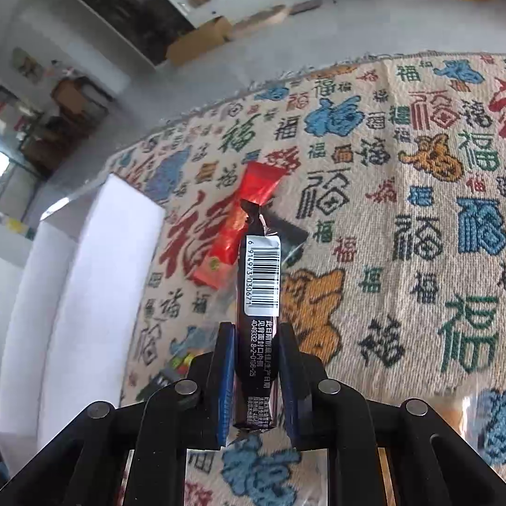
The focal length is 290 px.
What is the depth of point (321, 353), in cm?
19.4
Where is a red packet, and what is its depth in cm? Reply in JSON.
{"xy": [259, 180], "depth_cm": 26.6}
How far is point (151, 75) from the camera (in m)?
2.916
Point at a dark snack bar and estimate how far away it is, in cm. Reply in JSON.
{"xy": [259, 258], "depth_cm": 11.9}
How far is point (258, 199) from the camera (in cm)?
25.7
